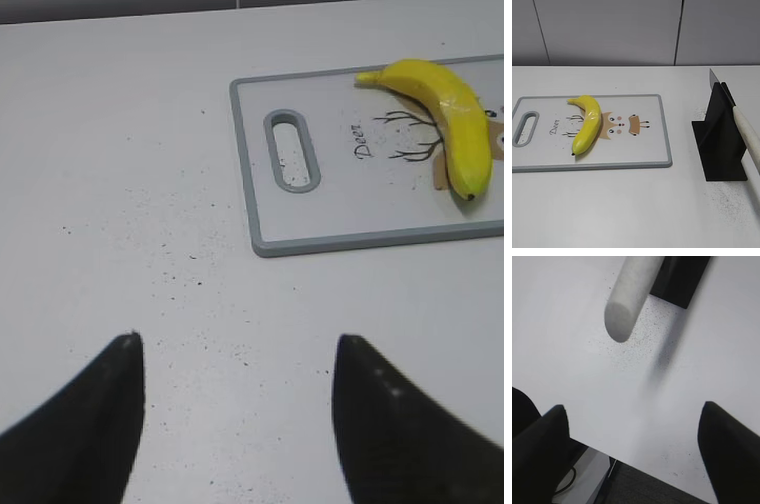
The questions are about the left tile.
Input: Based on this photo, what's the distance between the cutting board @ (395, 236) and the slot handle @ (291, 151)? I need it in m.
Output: 0.127 m.
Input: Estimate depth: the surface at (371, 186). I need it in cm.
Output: 44.5 cm.
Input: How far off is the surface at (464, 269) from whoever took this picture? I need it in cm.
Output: 40.3 cm.
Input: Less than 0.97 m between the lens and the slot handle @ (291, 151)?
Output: Yep.
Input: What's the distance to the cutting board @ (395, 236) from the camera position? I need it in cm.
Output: 41.4 cm.
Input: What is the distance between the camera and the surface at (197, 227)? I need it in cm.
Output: 42.9 cm.
